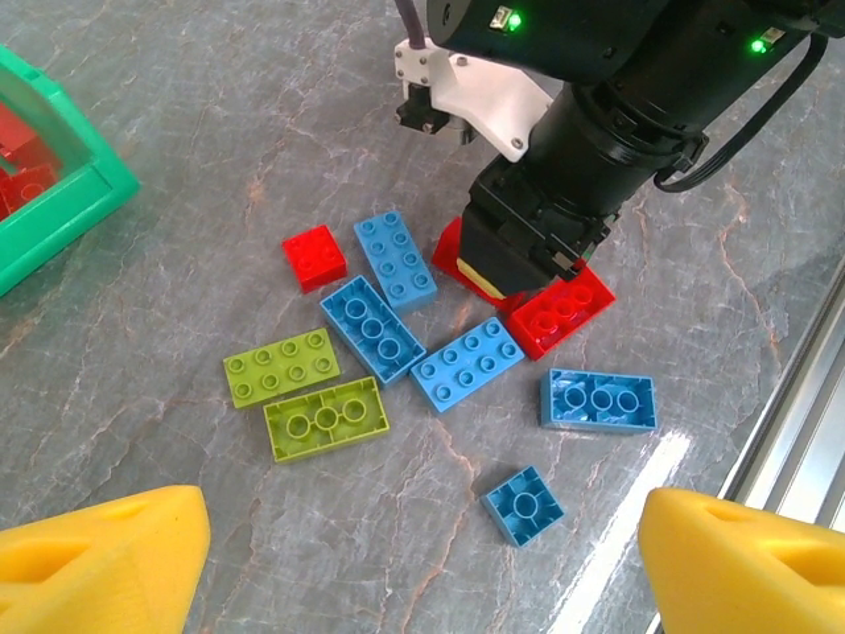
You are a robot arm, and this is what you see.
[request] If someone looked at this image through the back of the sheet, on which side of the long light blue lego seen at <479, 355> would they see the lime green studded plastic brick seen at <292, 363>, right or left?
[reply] right
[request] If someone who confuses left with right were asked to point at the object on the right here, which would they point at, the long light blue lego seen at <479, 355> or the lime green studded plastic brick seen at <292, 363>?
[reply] the lime green studded plastic brick
